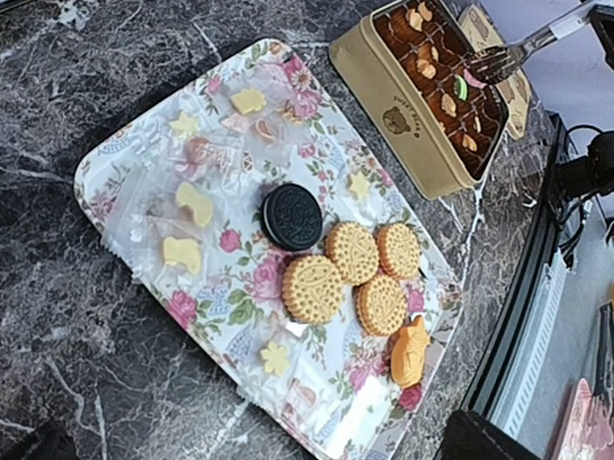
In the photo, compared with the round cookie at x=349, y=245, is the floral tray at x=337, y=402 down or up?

down

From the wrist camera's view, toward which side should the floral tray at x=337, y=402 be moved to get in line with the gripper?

left

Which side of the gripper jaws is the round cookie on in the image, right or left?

right

